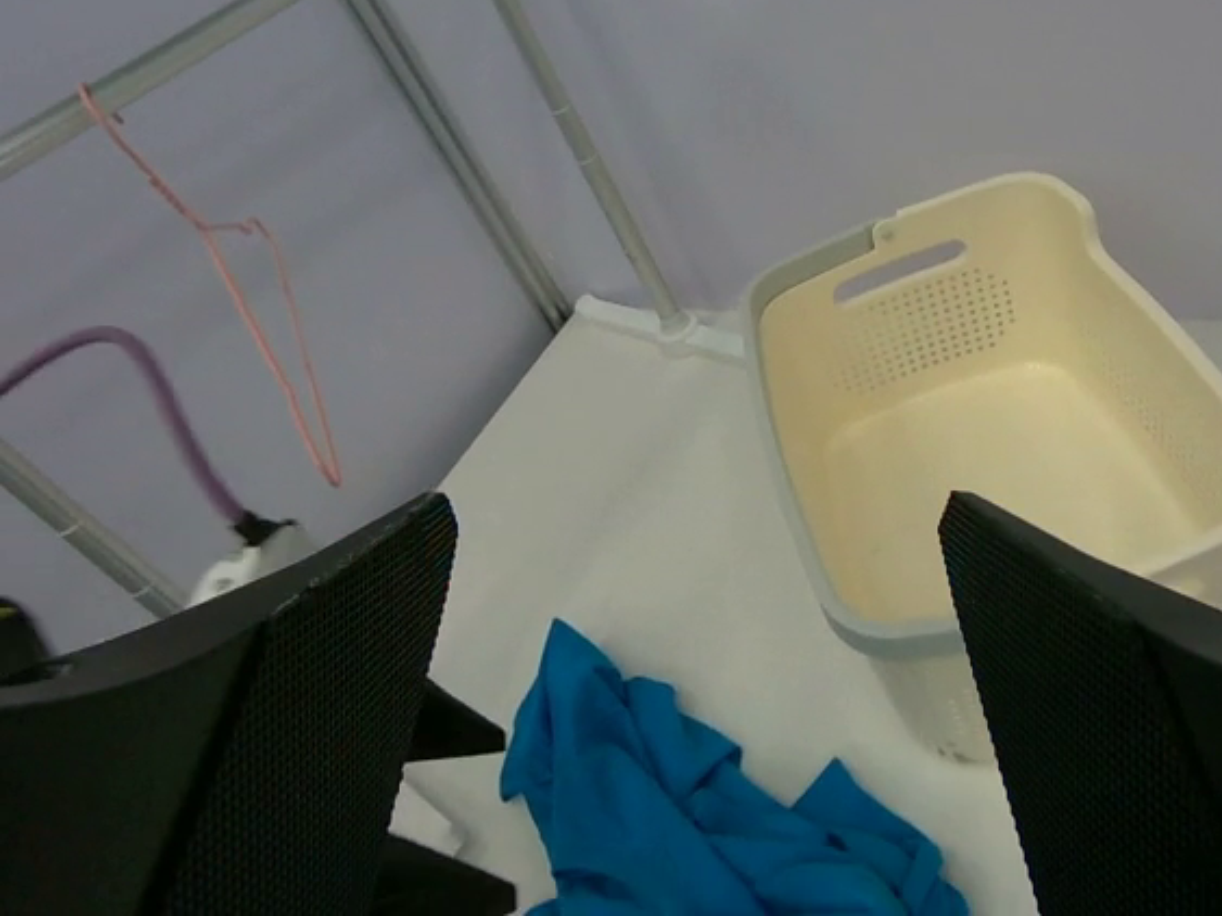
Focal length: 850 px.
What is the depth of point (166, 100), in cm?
74.5
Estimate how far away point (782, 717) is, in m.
0.62
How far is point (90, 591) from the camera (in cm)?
73.4
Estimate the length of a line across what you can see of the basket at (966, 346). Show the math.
Actual size ≈ 27.6 cm
Edges: (802, 550), (1207, 360)
Size in pixels = √((1207 − 802)² + (550 − 360)²) = 447 px
